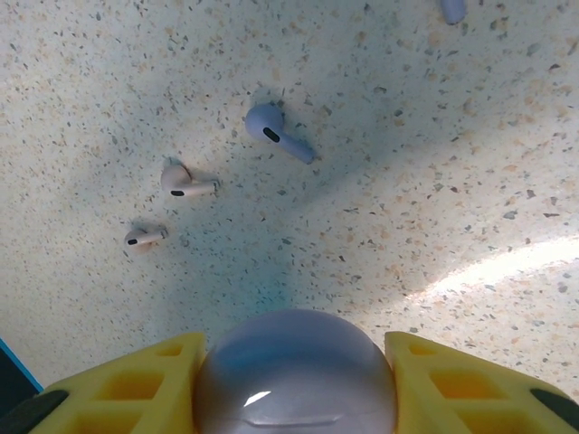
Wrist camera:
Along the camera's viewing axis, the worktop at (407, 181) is 0.138 m out.
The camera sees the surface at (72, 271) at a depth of 0.301 m.
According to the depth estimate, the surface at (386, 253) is 0.156 m from the camera.
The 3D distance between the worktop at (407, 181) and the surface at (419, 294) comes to 0.053 m.
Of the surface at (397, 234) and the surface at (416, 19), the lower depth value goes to the surface at (416, 19).
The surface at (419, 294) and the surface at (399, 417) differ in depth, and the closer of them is the surface at (399, 417).
